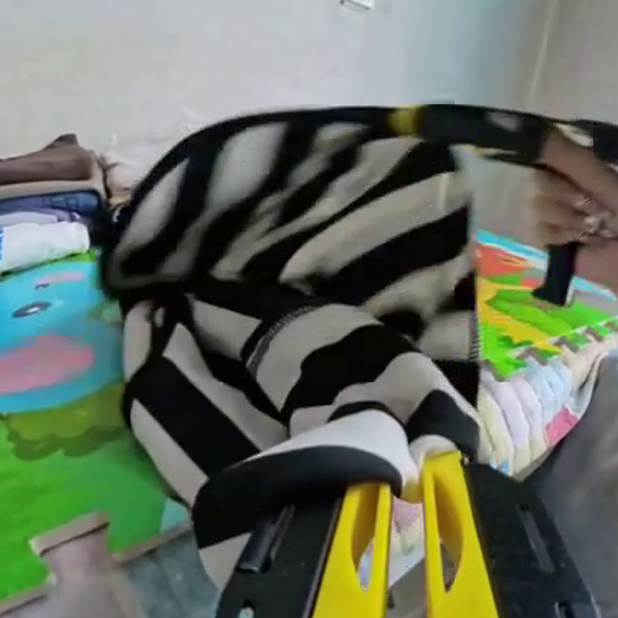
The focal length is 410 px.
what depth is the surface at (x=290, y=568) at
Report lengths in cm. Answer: 7 centimetres
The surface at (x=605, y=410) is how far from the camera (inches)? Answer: 15 inches
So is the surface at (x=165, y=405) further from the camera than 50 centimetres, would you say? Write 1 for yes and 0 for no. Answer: 0
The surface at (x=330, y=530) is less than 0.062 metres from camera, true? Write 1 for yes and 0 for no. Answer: 0
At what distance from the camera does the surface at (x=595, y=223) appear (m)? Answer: 0.21 metres
